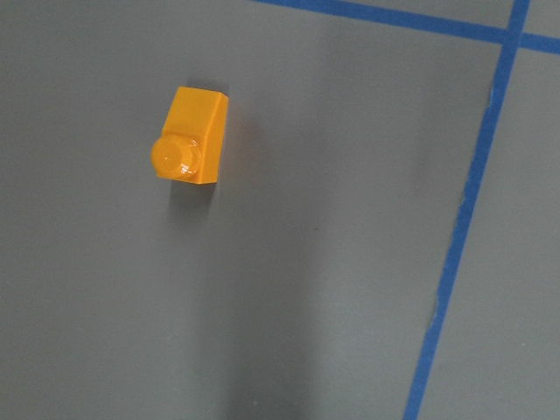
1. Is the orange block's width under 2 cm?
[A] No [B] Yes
[A]
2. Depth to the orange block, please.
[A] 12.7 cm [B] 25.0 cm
[B]
